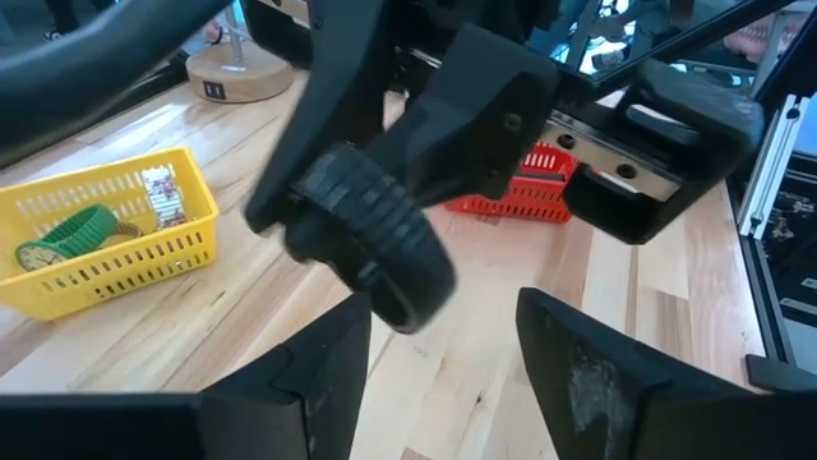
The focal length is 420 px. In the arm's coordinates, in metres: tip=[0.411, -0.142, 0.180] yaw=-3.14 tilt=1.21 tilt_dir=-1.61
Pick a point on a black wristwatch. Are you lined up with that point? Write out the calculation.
Black wristwatch: at (383, 243)
Going straight down, the gripper lands at: (449, 306)
Error right in the image ≈ -0.018 m
Error up in the image ≈ 0.002 m
Image right, in the arm's axes = (cos(yaw), sin(yaw)) = (cos(-3.14), sin(-3.14)) = (-1.000, -0.002)
Image up, in the arm's axes = (-sin(yaw), cos(yaw)) = (0.002, -1.000)
Move = error right × image right + error up × image up = -0.018 × (-1.000, -0.002) + 0.002 × (0.002, -1.000) = (0.018, -0.002) m
Goal = tip + move = (0.411, -0.142) + (0.018, -0.002) = (0.429, -0.144) m
Length of the move = √(0.018² + (-0.002)²) = 0.018 m
Lined up (within 0.02 m)? 0.018 < 0.02, so yes
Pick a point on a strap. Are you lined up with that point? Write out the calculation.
Strap: at (401, 275)
Going straight down, the gripper lands at: (449, 306)
Error right in the image ≈ -0.013 m
Error up in the image ≈ -0.001 m
Image right, in the arm's axes = (cos(yaw), sin(yaw)) = (cos(-3.14), sin(-3.14)) = (-1.000, -0.002)
Image up, in the arm's axes = (-sin(yaw), cos(yaw)) = (0.002, -1.000)
Move = error right × image right + error up × image up = -0.013 × (-1.000, -0.002) + (-0.001) × (0.002, -1.000) = (0.013, 0.001) m
Goal = tip + move = (0.411, -0.142) + (0.013, 0.001) = (0.424, -0.141) m
Length of the move = √(0.013² + 0.001²) = 0.013 m
Lined up (within 0.02 m)? 0.013 < 0.02, so yes
